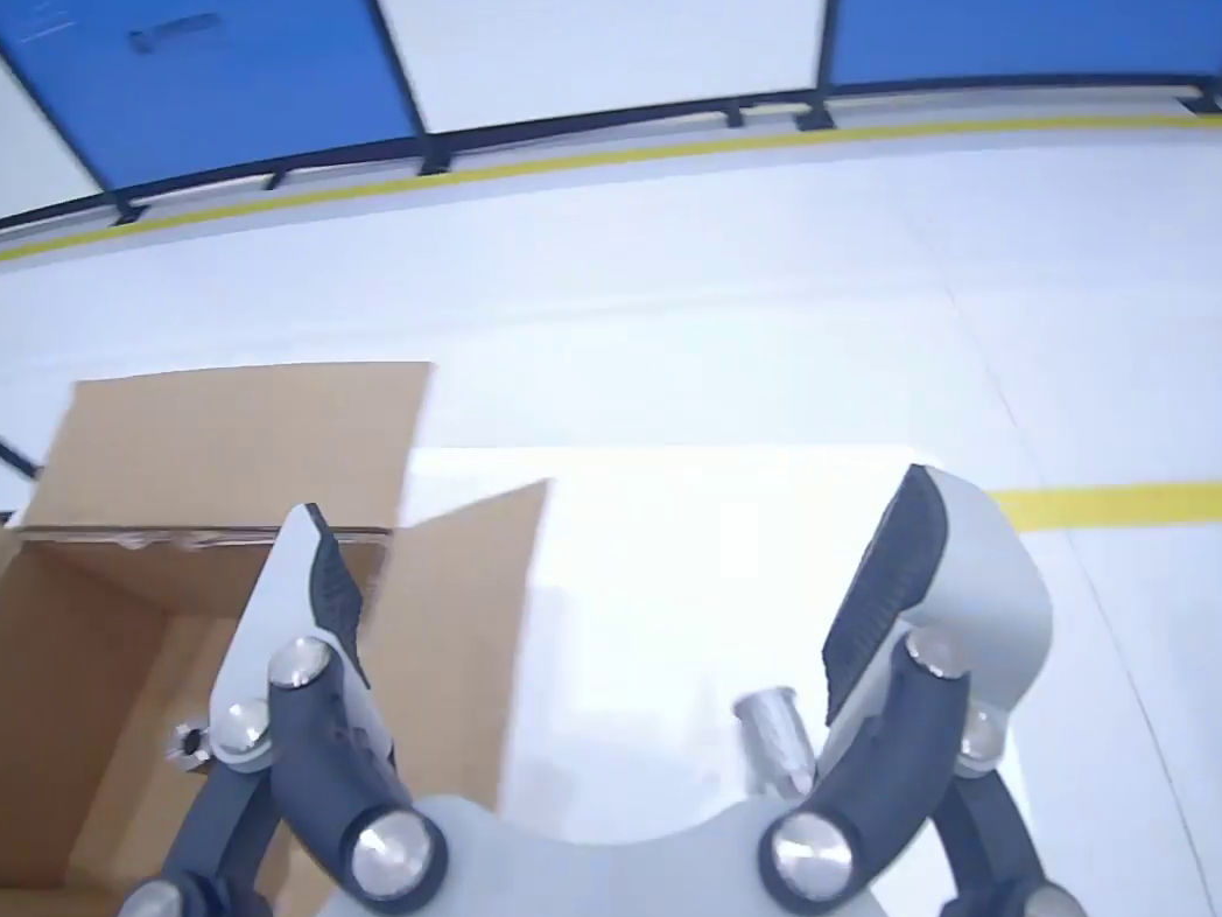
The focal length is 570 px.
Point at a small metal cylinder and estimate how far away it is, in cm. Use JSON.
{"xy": [772, 735], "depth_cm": 37.0}
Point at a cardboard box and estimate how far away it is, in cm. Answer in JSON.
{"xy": [57, 641], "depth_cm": 38.7}
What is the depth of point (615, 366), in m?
1.469
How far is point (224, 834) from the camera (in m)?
0.071
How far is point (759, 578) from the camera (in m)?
0.443
